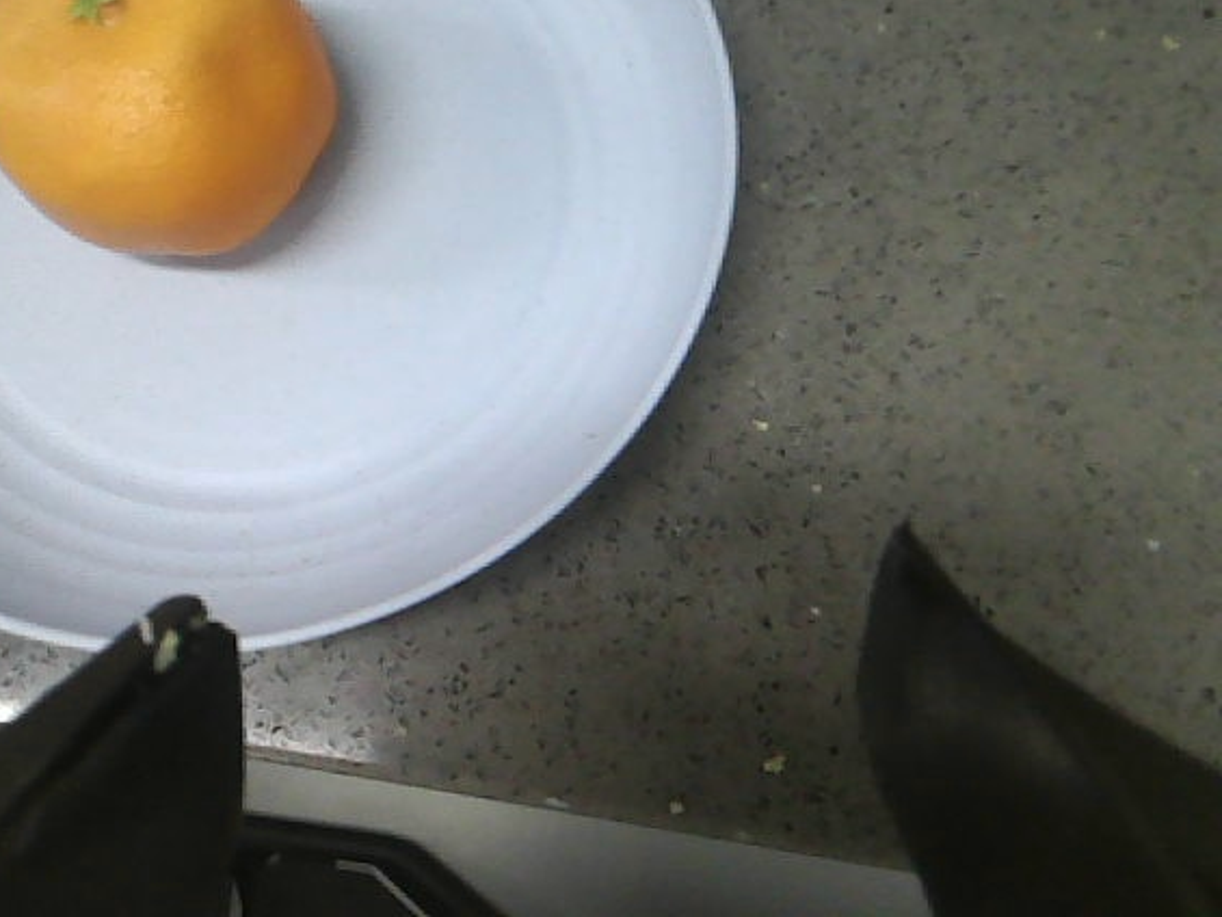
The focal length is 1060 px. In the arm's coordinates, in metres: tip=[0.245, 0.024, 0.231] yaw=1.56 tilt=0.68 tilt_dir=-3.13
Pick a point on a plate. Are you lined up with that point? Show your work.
Plate: at (301, 429)
Going straight down, the gripper lands at: (558, 699)
Offset right in the picture ≈ -0.058 m
Offset up in the picture ≈ 0.060 m
Picture right, in the arm's axes = (cos(yaw), sin(yaw)) = (cos(1.56), sin(1.56)) = (0.011, 1.000)
Picture up, in the arm's axes = (-sin(yaw), cos(yaw)) = (-1.000, 0.011)
Move = offset right × picture right + offset up × picture up = -0.058 × (0.011, 1.000) + 0.060 × (-1.000, 0.011) = (-0.061, -0.057) m
New position = tip + move = (0.245, 0.024) + (-0.061, -0.057) = (0.184, -0.033) m
Distance to move = √((-0.061)² + (-0.057)²) = 0.083 m
Lined up (within 0.02 m)? 0.083 ≥ 0.02, so no
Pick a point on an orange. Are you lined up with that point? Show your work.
Orange: at (152, 85)
Going straight down, the gripper lands at: (558, 699)
Offset right in the picture ≈ -0.075 m
Offset up in the picture ≈ 0.113 m
Picture right, in the arm's axes = (cos(yaw), sin(yaw)) = (cos(1.56), sin(1.56)) = (0.011, 1.000)
Picture up, in the arm's axes = (-sin(yaw), cos(yaw)) = (-1.000, 0.011)
Move = offset right × picture right + offset up × picture up = -0.075 × (0.011, 1.000) + 0.113 × (-1.000, 0.011) = (-0.114, -0.074) m
New position = tip + move = (0.245, 0.024) + (-0.114, -0.074) = (0.131, -0.050) m
Distance to move = √((-0.114)² + (-0.074)²) = 0.136 m
Lined up (within 0.02 m)? 0.136 ≥ 0.02, so no
